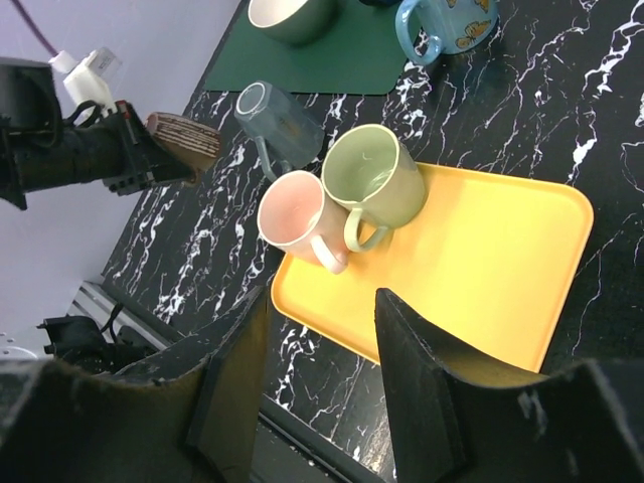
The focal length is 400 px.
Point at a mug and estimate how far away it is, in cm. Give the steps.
Location: (372, 176)
Opposite edges: (345, 132), (393, 228)
Size in the image = sqrt((393 - 345)^2 + (228 - 132)^2) = 107 px
Real size: about 11.3 cm
Distance from the camera = focal length * real size / size in the image = 400 * 11.3 / 107 = 42.2 cm
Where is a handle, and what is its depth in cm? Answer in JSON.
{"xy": [435, 47], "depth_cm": 47.2}
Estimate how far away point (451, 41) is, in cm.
46.6
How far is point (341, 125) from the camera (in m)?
0.55
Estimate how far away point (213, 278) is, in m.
0.58
